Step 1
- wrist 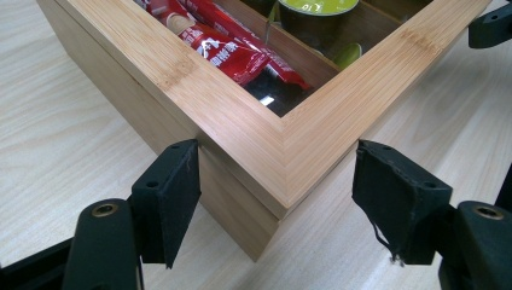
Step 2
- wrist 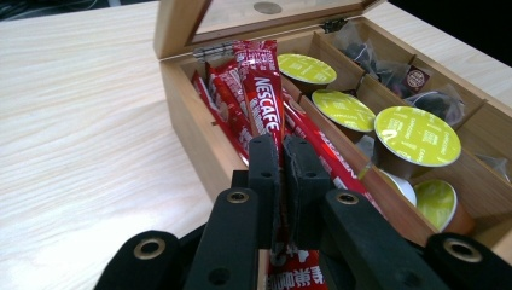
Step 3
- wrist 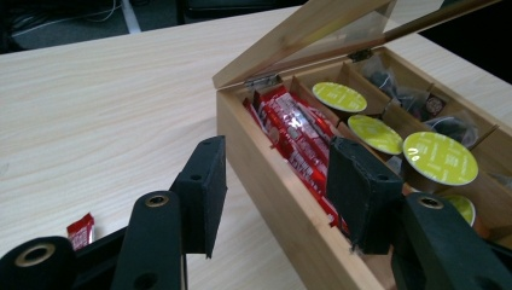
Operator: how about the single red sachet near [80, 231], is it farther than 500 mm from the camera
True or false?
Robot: false
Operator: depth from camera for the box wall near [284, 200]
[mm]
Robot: 189 mm
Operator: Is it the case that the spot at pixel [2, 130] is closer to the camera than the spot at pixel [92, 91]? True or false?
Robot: true
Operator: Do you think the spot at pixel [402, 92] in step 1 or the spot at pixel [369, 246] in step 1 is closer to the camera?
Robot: the spot at pixel [402, 92] in step 1
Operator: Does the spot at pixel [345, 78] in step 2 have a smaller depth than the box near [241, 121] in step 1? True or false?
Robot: false
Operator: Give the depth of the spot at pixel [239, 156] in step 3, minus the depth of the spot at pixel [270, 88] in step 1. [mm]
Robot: 112 mm
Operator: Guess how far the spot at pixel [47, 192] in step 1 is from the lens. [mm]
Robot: 158 mm
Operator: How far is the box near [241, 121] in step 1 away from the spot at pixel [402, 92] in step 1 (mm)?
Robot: 62 mm
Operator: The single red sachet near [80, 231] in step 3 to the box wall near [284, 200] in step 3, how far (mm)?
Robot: 168 mm
